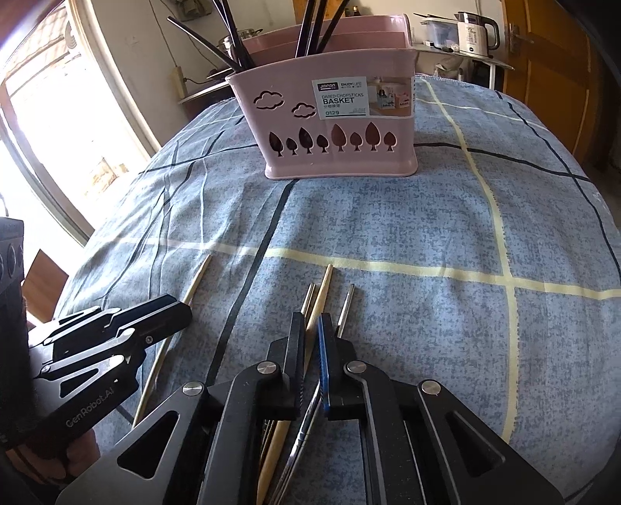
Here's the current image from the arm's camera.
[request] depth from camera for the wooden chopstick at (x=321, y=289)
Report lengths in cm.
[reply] 14cm.
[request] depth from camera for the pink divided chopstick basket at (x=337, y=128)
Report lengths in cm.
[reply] 17cm.
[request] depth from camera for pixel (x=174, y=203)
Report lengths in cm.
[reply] 24cm.
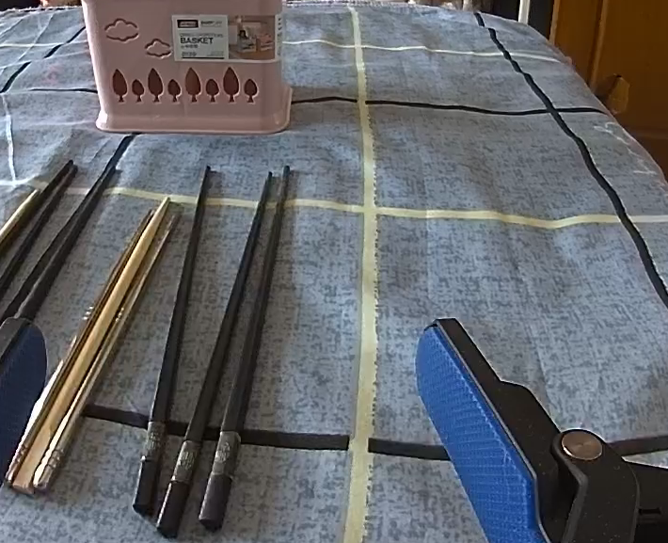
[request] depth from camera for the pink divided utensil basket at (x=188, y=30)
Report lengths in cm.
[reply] 36cm.
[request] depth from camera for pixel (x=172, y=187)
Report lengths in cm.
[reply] 34cm.
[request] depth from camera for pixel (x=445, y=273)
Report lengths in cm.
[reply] 29cm.
